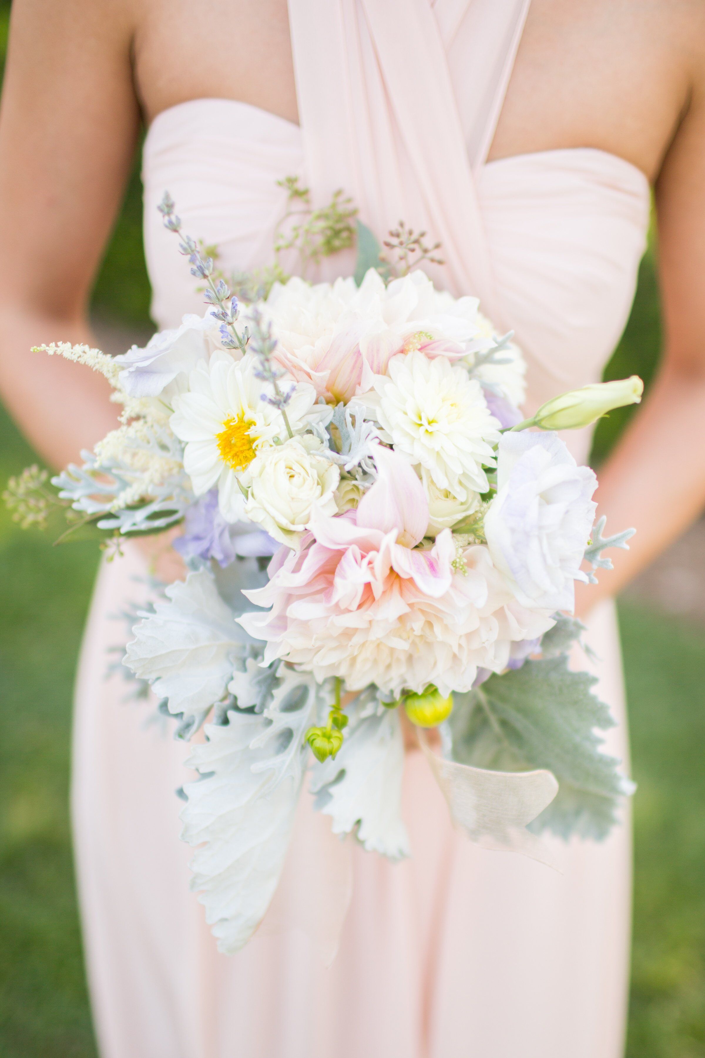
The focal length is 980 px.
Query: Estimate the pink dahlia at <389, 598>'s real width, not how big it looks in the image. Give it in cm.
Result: 15.9 cm
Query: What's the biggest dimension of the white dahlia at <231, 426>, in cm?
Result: 8.8 cm
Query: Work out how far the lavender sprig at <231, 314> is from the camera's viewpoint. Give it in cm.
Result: 49.6 cm
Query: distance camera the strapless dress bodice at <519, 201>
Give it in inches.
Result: 28.0 in
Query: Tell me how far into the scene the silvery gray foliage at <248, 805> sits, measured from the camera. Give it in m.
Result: 0.553 m
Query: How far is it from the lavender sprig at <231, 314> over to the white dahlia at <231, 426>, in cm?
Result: 6.0 cm
